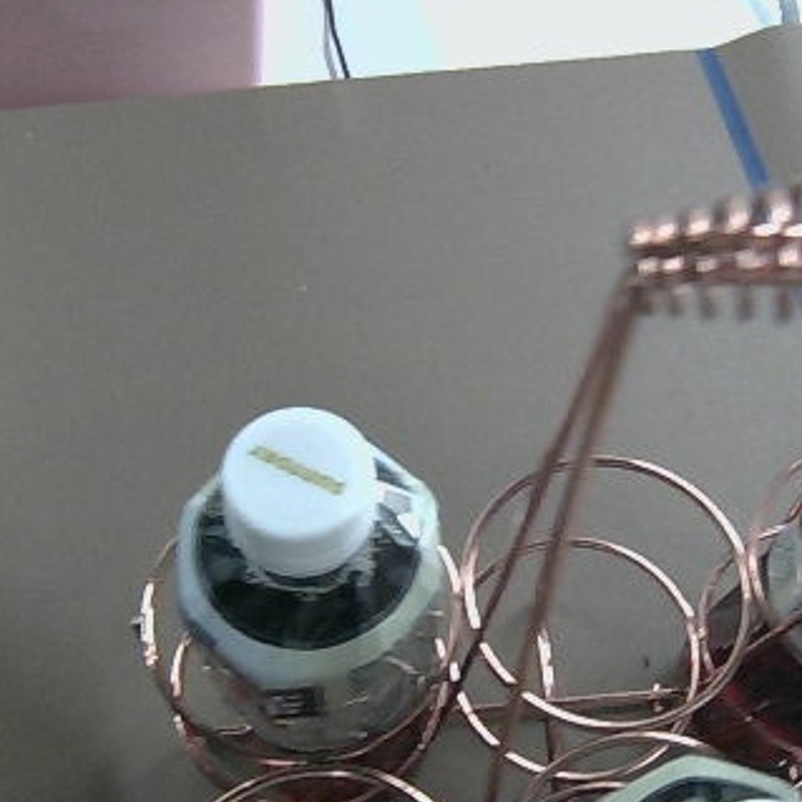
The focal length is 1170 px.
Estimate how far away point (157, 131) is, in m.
0.535
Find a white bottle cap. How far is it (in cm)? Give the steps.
Position in the image: (302, 468)
Edge pixels: (289, 408), (310, 575)
Apparent size = sqrt((310 - 289)**2 + (575 - 408)**2) = 168 px
True size ~ 3.3 cm
Distance from the camera = focal length * true size / apparent size = 1170 * 3.3 / 168 = 23.0 cm
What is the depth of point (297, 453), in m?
0.229
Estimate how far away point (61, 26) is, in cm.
60.0
